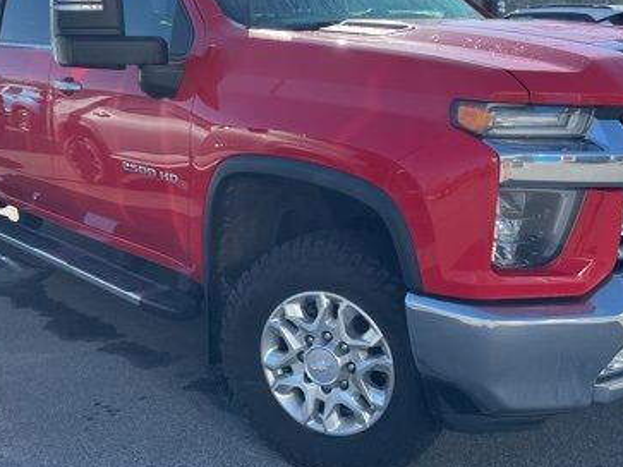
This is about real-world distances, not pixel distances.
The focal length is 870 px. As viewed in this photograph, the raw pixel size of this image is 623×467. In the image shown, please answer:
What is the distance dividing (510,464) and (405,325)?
896mm

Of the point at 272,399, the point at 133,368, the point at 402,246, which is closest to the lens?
the point at 402,246

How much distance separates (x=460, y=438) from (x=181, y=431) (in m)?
1.15

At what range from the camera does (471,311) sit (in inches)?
103

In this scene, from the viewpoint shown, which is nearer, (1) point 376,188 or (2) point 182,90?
(1) point 376,188

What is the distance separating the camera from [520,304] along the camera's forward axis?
2.63 m

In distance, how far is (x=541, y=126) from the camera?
255 cm

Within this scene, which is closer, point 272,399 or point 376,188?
point 376,188

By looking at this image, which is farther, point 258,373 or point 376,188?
point 258,373

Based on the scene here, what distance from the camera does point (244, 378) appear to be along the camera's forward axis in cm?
337

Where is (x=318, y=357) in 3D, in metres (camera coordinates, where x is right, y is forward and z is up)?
(0.02, 3.13, -0.44)

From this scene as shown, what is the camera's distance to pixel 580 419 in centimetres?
372

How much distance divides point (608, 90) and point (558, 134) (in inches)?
7.5

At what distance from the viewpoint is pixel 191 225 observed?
11.7 ft

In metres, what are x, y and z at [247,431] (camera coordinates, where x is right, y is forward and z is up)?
(-0.26, 3.65, -0.82)

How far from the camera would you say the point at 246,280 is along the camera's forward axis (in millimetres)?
3295

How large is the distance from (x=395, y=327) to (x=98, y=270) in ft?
6.35

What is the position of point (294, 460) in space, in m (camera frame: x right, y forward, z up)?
(-0.06, 3.29, -0.85)

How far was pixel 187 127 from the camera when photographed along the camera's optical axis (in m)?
3.45

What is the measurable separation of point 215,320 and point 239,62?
3.43ft

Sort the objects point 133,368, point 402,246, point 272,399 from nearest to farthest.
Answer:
point 402,246
point 272,399
point 133,368

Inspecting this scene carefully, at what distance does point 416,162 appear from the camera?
2626mm

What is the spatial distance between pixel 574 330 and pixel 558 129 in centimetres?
59
